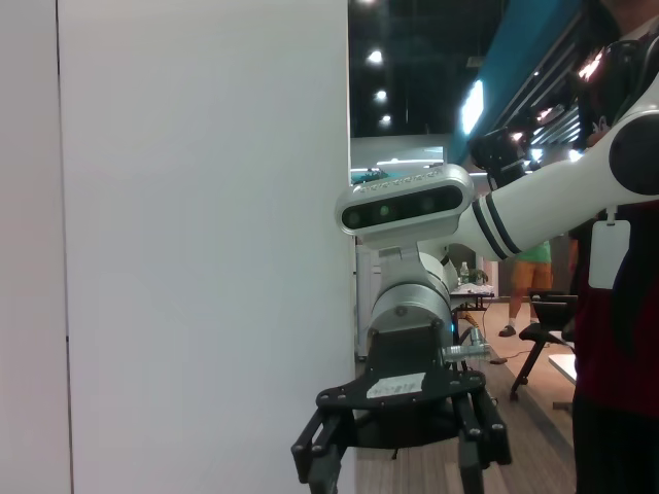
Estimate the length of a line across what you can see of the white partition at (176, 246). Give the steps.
Real size ~ 38.4 cm
Opposite edges: (67, 250), (351, 241)
Size in the image = sqrt((351 - 67)**2 + (250 - 241)**2) = 284 px
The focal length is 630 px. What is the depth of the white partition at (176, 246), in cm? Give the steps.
Distance from the camera = focal length * real size / size in the image = 630 * 38.4 / 284 = 85.2 cm
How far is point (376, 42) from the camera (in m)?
5.162
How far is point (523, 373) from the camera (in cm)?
356.2
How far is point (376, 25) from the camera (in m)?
4.855
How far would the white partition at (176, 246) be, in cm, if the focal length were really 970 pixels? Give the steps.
Distance from the camera = focal length * real size / size in the image = 970 * 38.4 / 284 = 131.2 cm
